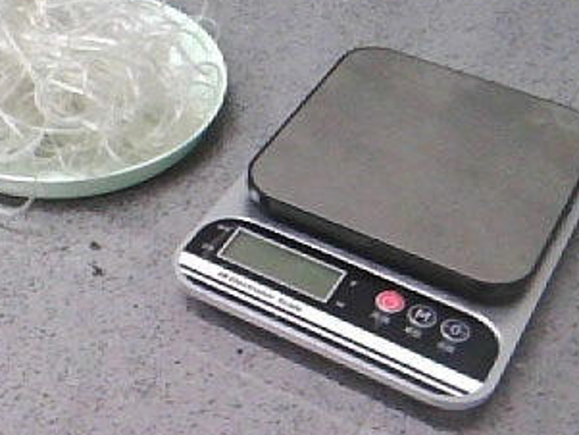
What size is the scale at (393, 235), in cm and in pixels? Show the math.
True span ≈ 14.0 cm
Opposite edges: (264, 147), (549, 279)
Span in the image = √((549 - 264)² + (279 - 147)²) = 314 px
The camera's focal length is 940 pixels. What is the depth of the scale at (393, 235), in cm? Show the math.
Depth = focal length × true span / span in the image = 940 × 14.0 / 314 = 41.9 cm
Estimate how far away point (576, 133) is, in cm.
46.4
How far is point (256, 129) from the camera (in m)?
0.523
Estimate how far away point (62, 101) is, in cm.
44.8
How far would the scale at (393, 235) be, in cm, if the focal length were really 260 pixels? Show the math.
Depth = focal length × true span / span in the image = 260 × 14.0 / 314 = 11.6 cm
